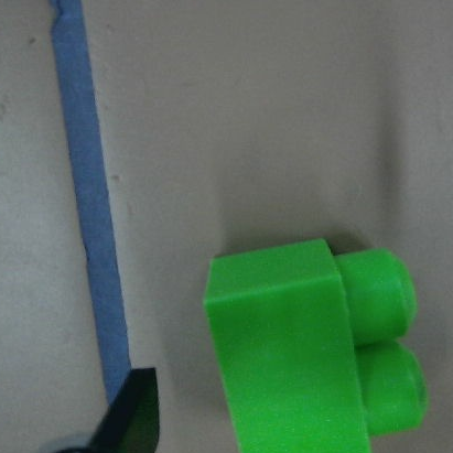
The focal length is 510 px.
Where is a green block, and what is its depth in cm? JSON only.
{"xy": [305, 320], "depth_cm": 13.6}
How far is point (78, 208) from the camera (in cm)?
16.1
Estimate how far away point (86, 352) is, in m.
0.174
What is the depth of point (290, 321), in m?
0.136
